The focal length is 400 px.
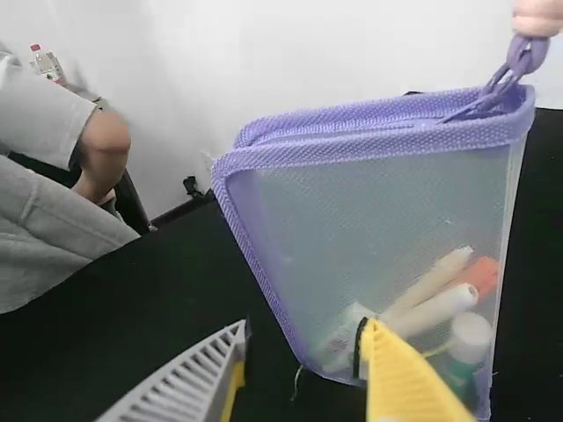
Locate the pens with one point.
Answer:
(436, 311)

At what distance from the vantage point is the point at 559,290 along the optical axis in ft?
0.981
